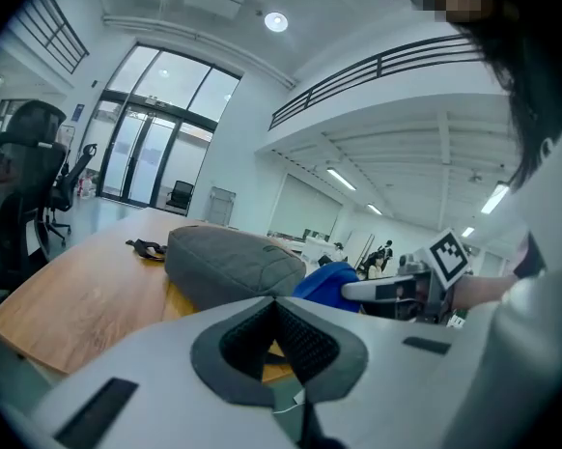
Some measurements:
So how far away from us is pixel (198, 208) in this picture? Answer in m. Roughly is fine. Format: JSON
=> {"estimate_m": 3.37}
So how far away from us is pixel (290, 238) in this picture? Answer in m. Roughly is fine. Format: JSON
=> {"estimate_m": 5.13}
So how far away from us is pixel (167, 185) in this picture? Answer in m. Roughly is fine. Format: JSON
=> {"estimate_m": 3.10}
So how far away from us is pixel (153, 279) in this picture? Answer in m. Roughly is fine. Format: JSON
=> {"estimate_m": 0.26}
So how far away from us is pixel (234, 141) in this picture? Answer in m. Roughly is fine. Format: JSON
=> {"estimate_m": 3.45}
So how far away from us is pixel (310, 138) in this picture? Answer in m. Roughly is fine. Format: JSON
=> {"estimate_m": 2.45}
